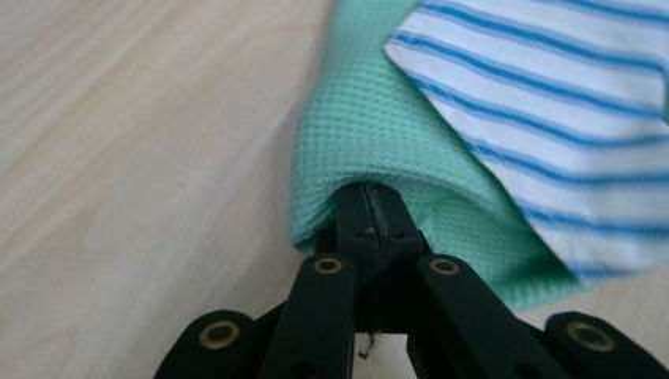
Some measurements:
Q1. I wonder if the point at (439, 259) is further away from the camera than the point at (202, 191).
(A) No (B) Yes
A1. (A) No

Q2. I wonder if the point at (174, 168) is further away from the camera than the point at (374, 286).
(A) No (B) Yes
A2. (B) Yes

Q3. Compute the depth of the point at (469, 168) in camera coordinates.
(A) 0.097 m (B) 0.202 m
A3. (A) 0.097 m

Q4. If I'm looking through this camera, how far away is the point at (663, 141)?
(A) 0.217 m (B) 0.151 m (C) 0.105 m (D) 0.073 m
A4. (C) 0.105 m

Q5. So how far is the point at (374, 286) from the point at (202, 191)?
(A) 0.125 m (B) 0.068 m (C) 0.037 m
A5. (B) 0.068 m

